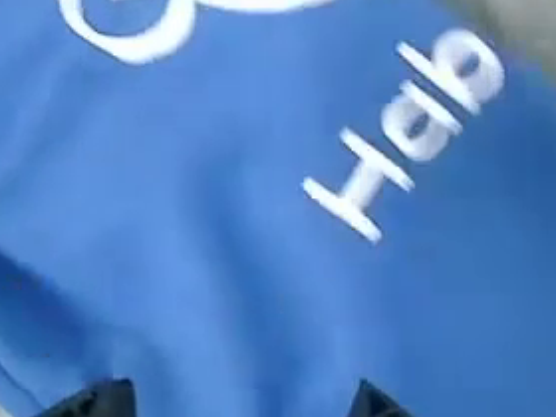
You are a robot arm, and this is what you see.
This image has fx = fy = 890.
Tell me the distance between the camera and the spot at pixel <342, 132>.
about 21.8 cm
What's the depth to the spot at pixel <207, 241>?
about 22.2 cm
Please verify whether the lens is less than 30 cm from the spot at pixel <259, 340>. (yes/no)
yes
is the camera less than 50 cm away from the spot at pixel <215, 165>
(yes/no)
yes
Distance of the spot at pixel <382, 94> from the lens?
about 21.7 cm
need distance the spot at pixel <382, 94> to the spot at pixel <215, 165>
about 4.3 cm
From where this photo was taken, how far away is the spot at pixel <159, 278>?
about 22.3 cm
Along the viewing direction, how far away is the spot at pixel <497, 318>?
about 23.5 cm
